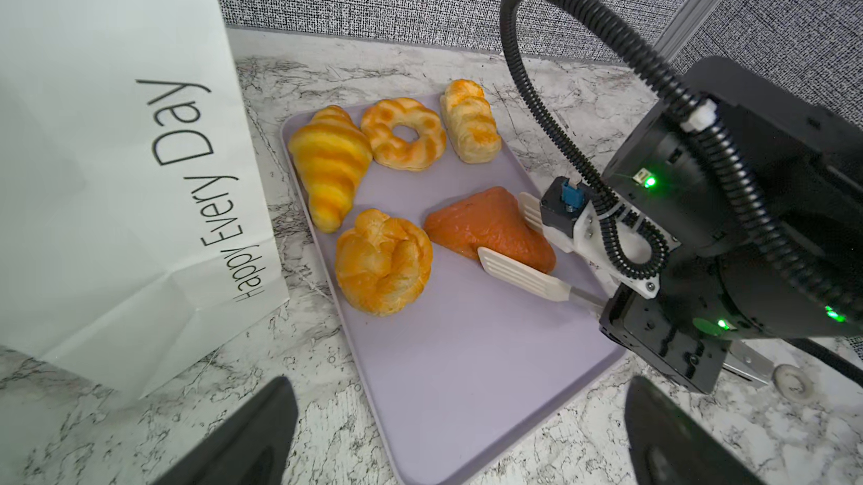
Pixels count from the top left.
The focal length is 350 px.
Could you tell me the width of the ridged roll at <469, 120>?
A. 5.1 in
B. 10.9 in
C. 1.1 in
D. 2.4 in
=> D. 2.4 in
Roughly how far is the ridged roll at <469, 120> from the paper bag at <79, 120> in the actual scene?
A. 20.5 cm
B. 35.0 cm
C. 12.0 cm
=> B. 35.0 cm
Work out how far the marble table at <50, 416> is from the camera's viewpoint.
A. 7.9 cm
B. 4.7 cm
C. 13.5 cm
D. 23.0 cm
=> D. 23.0 cm
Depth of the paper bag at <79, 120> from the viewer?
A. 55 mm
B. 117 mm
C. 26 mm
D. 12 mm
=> B. 117 mm
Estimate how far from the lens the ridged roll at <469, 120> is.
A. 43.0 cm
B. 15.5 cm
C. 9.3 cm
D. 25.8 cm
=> A. 43.0 cm
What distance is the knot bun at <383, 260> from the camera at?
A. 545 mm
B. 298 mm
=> B. 298 mm
